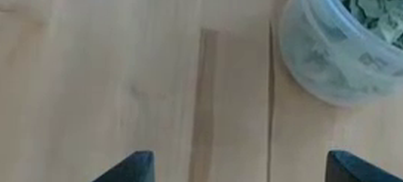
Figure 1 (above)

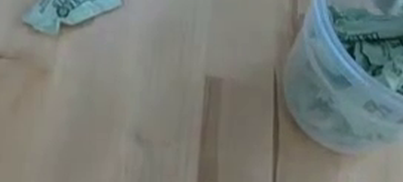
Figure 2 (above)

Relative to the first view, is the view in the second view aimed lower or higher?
higher
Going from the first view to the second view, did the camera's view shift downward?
no
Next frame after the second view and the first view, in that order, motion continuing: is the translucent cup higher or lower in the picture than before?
higher
